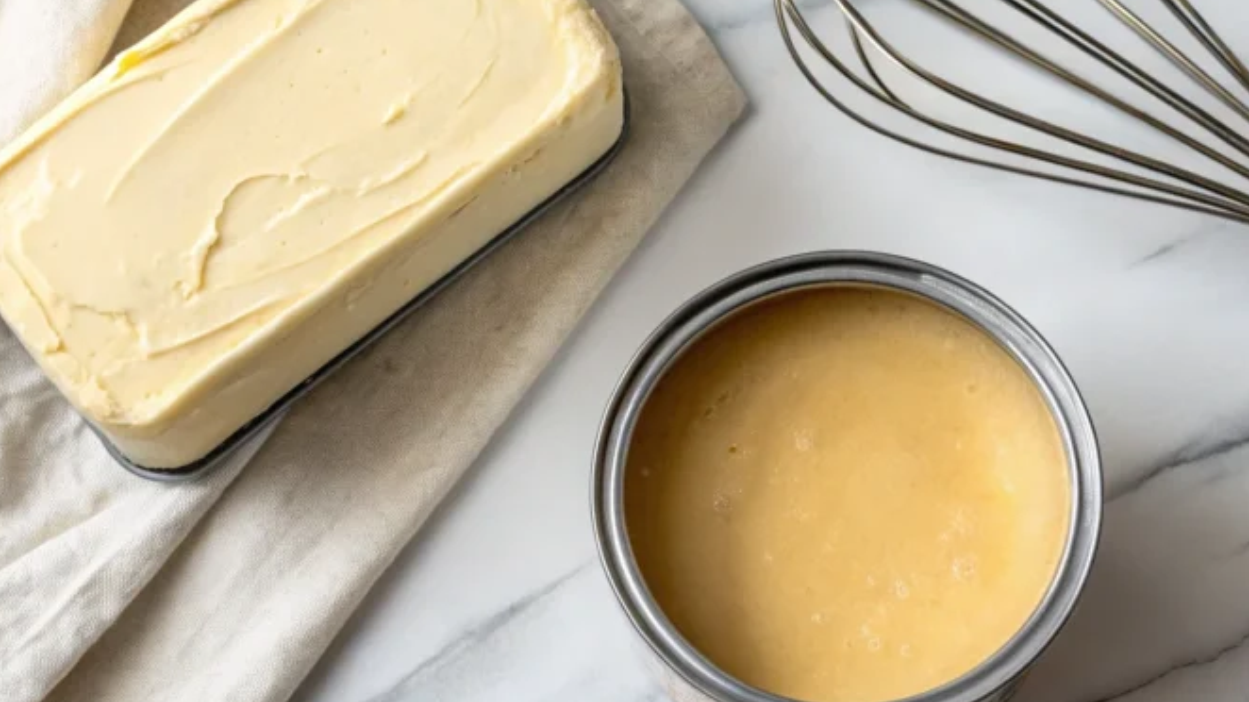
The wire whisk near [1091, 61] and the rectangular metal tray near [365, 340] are 13.9 cm apart.
